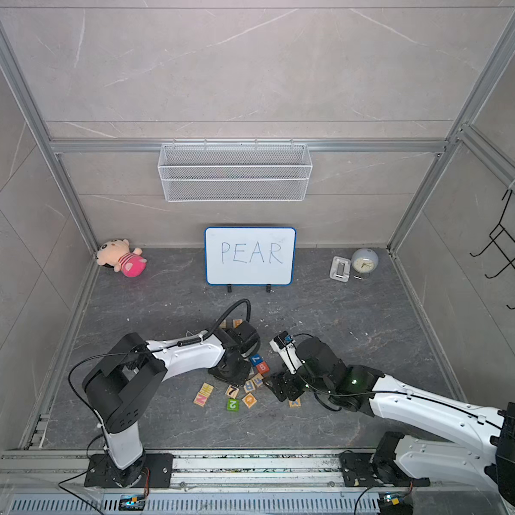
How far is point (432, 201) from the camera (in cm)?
106.7
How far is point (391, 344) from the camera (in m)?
0.97
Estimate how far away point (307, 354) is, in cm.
62.9
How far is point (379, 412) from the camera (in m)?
0.56
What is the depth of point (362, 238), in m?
1.25
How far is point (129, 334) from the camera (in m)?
0.52
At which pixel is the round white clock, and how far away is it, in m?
(365, 260), 1.095 m
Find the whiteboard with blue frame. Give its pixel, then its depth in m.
(254, 255), 1.048 m
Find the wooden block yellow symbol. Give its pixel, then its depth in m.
(206, 389), 0.867 m
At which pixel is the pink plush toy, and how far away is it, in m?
(118, 253), 1.121 m
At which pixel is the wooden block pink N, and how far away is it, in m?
(200, 400), 0.855 m
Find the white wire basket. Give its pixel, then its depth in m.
(280, 174), 0.904 m
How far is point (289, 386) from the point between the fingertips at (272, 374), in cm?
10.6
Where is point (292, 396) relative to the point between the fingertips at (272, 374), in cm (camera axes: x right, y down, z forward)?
3.1, 1.8, -10.4
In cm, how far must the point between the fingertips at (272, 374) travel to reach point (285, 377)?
11.0
